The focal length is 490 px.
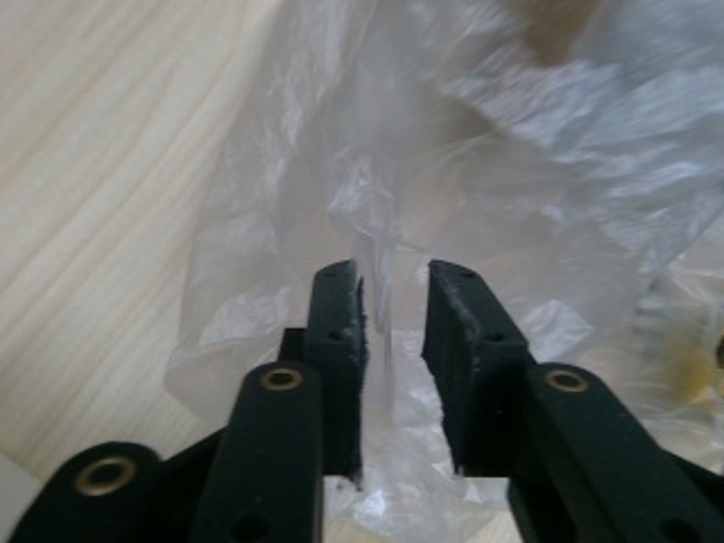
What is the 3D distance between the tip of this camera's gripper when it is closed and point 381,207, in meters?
0.10

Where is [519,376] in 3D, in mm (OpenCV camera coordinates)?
(24, 16, 76)

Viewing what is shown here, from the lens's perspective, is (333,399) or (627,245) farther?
(627,245)

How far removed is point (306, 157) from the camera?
21.0 cm

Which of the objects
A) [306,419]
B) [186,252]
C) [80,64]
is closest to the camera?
[306,419]

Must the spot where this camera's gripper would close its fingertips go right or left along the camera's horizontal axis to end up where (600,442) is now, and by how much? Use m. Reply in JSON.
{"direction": "right", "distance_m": 0.021}

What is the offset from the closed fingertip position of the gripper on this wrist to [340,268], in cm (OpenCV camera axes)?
(-1.3, -0.7, 0.1)

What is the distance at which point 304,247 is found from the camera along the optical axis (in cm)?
20.1

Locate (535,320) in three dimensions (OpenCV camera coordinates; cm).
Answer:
(6.6, 1.9, 18.8)

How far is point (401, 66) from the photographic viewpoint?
218mm

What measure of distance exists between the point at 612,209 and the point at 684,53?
0.243 ft

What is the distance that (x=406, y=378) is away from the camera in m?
0.18

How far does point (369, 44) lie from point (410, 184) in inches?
2.71

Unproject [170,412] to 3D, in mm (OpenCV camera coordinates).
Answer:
(-74, 54, 186)

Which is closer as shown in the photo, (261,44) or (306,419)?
(306,419)

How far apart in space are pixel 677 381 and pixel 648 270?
0.139ft

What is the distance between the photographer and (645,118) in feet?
0.68

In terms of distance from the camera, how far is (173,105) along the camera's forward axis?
22.1cm

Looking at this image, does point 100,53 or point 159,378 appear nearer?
point 159,378

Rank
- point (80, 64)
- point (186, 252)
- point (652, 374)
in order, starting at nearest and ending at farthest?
point (652, 374) → point (186, 252) → point (80, 64)

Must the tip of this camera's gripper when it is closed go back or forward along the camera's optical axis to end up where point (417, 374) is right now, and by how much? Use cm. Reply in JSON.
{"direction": "forward", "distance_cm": 7.2}

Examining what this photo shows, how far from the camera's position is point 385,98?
216 mm

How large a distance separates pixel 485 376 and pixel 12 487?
6.63 inches

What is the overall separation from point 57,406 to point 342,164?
5.86 inches

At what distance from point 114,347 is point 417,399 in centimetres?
12.1

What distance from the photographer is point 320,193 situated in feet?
0.67

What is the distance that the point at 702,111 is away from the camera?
203 mm
